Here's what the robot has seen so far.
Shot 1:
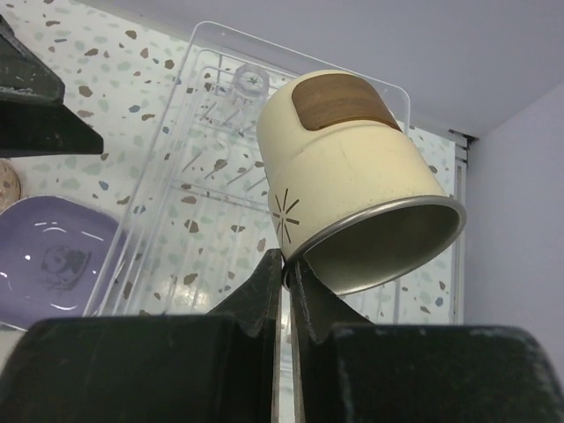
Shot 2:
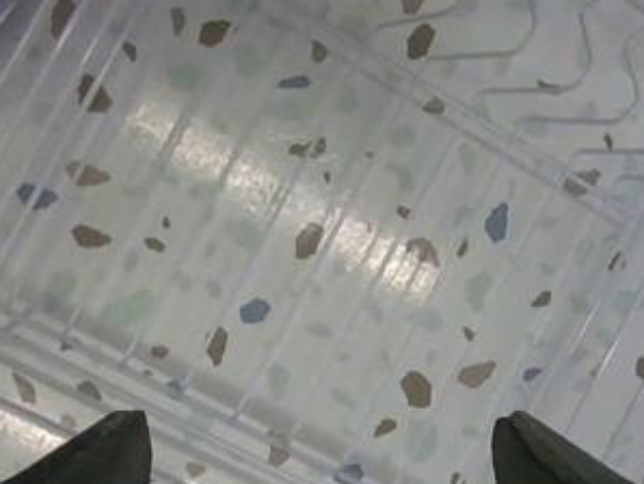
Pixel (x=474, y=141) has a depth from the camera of 18.1 in.
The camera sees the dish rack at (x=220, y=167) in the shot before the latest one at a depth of 20.0 in.
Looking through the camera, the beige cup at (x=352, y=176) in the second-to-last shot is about 4.7 in away.
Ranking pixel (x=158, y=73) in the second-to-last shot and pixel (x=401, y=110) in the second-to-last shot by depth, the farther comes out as pixel (x=401, y=110) in the second-to-last shot.
